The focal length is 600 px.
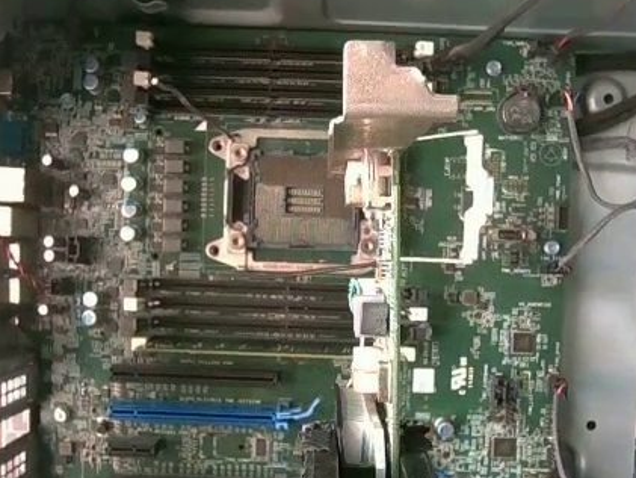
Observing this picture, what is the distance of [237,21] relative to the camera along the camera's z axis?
1.066 ft

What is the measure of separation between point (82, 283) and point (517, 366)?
241mm

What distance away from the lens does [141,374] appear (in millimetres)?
318

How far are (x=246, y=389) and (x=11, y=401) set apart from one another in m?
0.119

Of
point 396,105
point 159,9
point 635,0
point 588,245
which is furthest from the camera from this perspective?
point 588,245

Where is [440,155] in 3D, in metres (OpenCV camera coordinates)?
(0.066, -0.045, 0.322)

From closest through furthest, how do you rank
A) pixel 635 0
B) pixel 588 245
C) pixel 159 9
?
pixel 635 0 → pixel 159 9 → pixel 588 245

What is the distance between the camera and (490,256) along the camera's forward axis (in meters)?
0.320

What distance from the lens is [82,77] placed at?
0.326m

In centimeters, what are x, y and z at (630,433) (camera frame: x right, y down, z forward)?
(17.9, 11.1, 32.7)

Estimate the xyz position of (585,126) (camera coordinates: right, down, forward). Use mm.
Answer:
(149, -63, 330)

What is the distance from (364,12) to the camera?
306mm

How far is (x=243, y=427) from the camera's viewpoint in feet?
1.052

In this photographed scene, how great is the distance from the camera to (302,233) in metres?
0.320

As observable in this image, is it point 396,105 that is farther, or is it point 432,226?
point 432,226

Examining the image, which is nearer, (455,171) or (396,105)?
(396,105)

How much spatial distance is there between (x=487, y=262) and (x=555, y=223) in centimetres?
4.2

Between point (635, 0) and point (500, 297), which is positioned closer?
point (635, 0)

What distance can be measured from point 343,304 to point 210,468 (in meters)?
0.116

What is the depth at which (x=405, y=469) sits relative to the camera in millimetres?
123

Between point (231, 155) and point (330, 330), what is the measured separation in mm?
107

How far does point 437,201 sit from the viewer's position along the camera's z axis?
32.1cm

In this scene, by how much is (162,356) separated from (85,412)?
0.054m
